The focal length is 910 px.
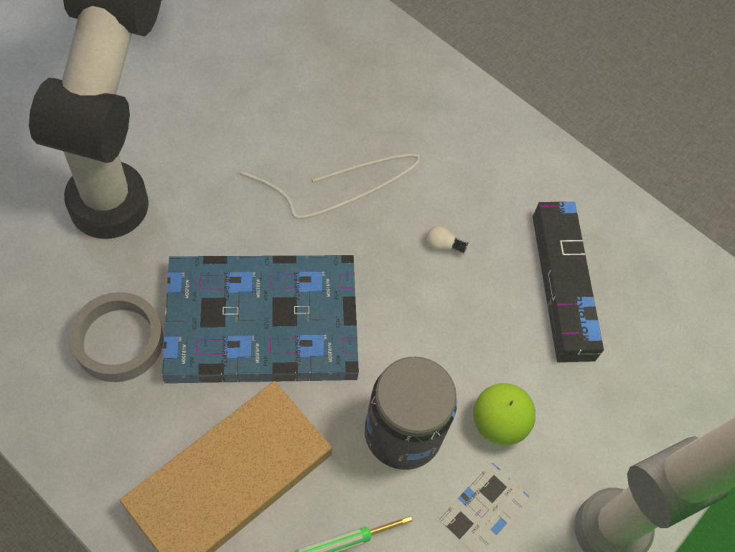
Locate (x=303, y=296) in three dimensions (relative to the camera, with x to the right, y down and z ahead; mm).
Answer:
(-72, 23, 1026)

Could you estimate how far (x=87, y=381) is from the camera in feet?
3.241

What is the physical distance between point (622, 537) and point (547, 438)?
14.3 cm

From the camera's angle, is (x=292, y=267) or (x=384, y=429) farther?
(x=292, y=267)

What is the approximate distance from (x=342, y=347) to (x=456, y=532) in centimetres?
22.9

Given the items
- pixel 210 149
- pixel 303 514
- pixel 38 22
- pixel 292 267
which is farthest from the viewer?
pixel 38 22

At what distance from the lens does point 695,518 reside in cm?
96.6

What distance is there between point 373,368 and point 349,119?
0.343 metres

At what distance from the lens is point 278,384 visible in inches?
38.25

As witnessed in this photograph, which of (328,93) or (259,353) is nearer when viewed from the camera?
(259,353)

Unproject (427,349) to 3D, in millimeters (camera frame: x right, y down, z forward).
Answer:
(68, 83, 1034)

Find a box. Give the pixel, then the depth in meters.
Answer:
(227, 475), 0.922 meters

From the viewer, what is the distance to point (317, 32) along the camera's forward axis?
4.066 ft

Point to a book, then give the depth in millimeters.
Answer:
(260,319), 1009 millimeters

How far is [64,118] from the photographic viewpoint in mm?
907

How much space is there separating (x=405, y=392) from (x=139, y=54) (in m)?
0.615

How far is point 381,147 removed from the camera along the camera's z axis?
115.9 cm

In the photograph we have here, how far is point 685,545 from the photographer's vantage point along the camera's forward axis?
4.740 ft

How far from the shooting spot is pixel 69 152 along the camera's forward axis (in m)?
0.940
